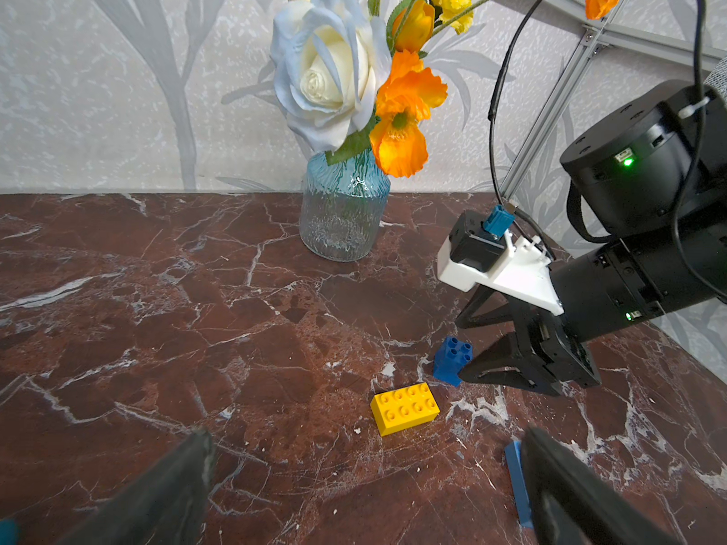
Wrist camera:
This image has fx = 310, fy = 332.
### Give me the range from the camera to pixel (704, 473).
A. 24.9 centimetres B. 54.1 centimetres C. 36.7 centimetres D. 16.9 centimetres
C

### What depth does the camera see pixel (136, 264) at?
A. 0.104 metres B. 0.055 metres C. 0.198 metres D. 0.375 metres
D

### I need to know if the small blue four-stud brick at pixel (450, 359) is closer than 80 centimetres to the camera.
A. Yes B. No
A

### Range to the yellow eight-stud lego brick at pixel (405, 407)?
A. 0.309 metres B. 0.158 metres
A

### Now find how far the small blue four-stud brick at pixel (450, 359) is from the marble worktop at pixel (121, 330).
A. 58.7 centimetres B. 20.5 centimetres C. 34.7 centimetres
C

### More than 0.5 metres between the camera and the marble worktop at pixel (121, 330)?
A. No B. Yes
A

